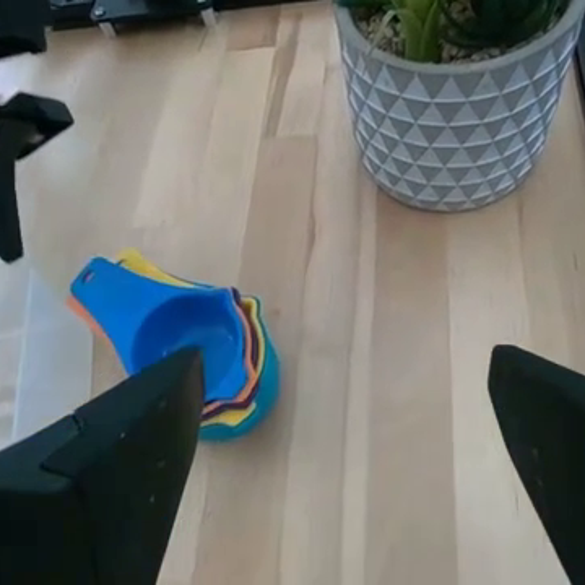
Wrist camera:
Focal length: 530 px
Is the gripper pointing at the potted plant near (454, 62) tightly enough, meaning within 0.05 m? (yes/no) no
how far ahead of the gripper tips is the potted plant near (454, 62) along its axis about 0.203 m
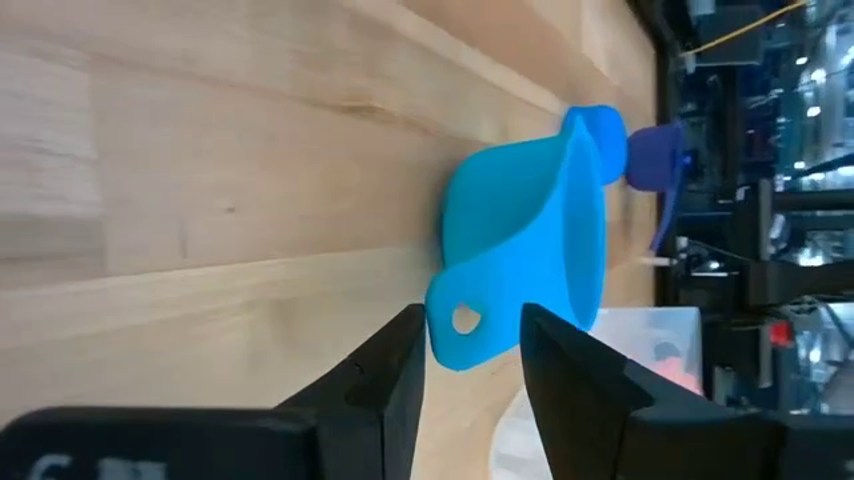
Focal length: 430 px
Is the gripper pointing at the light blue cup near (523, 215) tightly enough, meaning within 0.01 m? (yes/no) no
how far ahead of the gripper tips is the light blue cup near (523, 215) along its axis about 0.049 m
